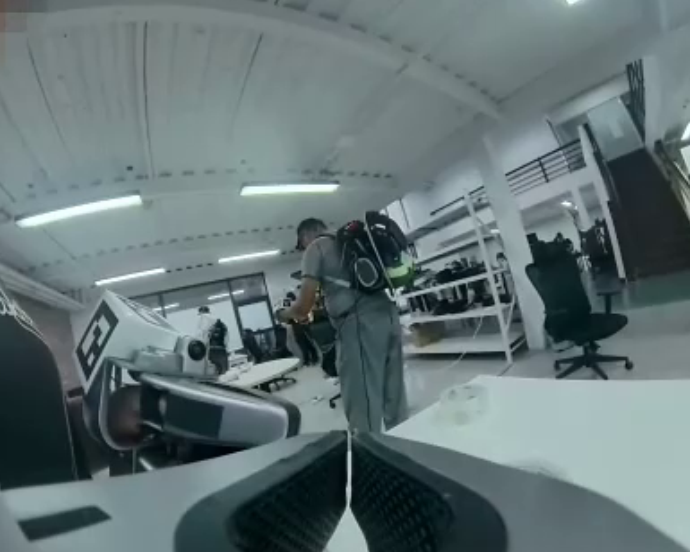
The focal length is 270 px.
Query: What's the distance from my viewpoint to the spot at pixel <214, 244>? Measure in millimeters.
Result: 3531 millimeters.
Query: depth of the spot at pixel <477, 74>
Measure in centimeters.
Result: Depth: 170.6 centimeters.
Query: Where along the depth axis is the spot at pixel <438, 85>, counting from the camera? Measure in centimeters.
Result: Estimated at 159.3 centimeters.
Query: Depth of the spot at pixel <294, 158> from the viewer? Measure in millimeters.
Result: Around 2461 millimeters.
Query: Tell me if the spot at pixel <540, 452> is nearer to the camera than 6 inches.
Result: no
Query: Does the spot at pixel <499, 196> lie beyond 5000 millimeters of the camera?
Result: no
